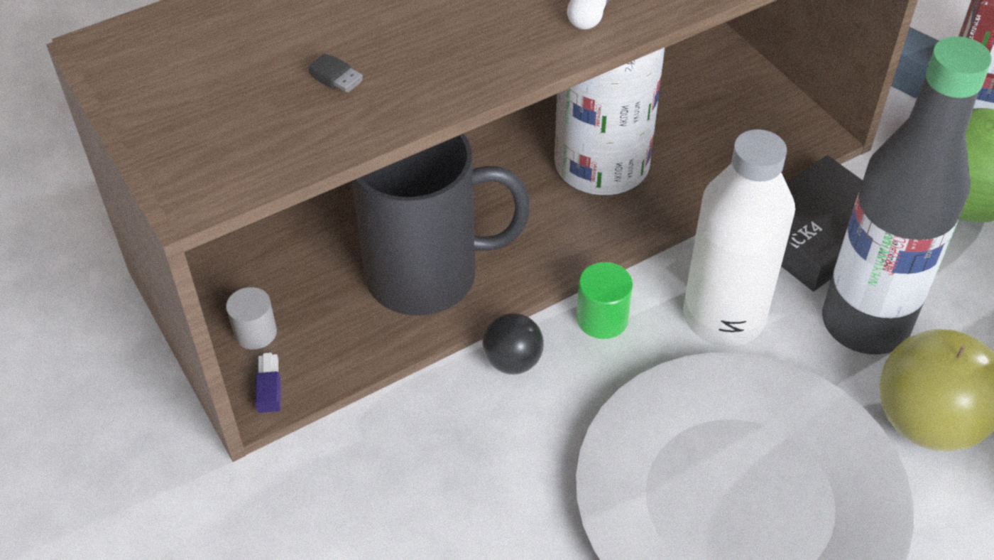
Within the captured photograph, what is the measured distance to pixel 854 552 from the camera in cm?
73.1

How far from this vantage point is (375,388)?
0.81 m

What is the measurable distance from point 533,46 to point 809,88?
33.6 cm

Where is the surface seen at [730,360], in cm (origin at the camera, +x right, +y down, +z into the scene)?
(15.0, 5.2, 81.1)

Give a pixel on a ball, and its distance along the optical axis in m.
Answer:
[512,343], 0.796 m

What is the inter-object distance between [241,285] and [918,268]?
0.44m

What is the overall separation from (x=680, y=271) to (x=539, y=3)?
231mm

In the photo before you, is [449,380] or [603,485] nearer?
[603,485]

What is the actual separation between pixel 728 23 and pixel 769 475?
42.1 cm

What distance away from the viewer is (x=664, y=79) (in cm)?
99.2

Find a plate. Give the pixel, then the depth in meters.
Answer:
(740, 467), 0.775 meters

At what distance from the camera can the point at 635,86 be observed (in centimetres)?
82.9

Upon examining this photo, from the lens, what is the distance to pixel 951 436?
74.6 cm

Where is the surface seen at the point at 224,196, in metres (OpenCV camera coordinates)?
(-0.140, -0.043, 0.648)

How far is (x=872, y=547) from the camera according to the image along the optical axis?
73.1 centimetres

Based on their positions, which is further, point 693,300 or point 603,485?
point 693,300

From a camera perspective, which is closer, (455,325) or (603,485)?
(603,485)

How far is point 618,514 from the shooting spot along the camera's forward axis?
2.450 feet

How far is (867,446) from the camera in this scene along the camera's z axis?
772 millimetres
